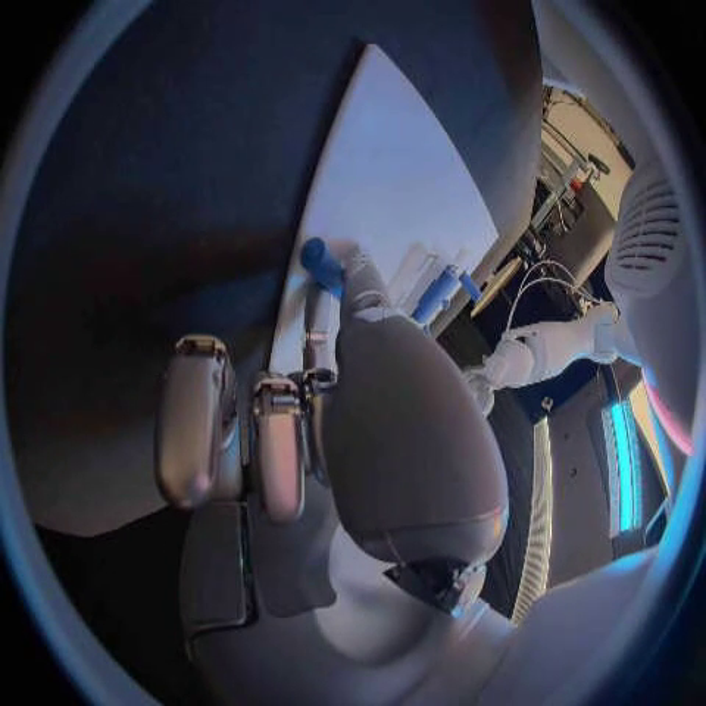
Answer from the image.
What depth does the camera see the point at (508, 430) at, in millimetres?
approximately 1817 millimetres

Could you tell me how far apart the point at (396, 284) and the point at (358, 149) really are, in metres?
approximately 0.119 metres

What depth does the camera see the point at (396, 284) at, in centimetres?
approximately 18.2 centimetres

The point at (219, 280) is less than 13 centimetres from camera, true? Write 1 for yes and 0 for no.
1

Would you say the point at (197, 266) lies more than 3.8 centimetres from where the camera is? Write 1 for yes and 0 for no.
1

